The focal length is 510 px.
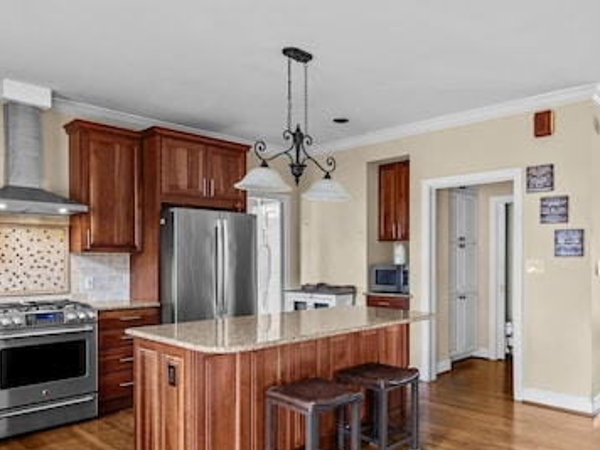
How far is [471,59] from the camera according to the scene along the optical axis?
351 centimetres

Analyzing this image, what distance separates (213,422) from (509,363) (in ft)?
14.2

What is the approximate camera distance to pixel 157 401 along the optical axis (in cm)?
270

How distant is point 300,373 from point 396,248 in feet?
9.59

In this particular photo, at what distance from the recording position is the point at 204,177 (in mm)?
5070

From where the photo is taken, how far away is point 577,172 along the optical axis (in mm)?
3956

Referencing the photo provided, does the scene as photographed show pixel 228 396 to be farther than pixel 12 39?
No

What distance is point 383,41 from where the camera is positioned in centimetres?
329

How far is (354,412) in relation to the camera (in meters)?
2.64

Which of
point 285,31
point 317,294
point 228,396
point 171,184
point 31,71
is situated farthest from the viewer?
point 317,294

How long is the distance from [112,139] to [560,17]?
3.67m

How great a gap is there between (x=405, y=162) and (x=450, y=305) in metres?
1.67

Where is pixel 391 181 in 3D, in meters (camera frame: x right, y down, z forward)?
(1.04, -0.48, 5.67)

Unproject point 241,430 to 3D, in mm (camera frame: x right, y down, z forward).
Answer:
(-303, 1096, 2678)

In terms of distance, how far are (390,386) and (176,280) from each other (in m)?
2.37

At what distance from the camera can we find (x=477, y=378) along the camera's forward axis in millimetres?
5058

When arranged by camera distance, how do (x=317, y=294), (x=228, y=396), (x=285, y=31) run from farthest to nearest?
(x=317, y=294)
(x=285, y=31)
(x=228, y=396)

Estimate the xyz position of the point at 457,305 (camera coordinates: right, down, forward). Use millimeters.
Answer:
(1818, 933, 5667)

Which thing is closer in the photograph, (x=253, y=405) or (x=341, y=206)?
(x=253, y=405)

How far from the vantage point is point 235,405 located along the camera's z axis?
104 inches

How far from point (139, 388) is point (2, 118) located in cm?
281

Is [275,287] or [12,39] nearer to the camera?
[12,39]

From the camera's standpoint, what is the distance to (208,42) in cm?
343
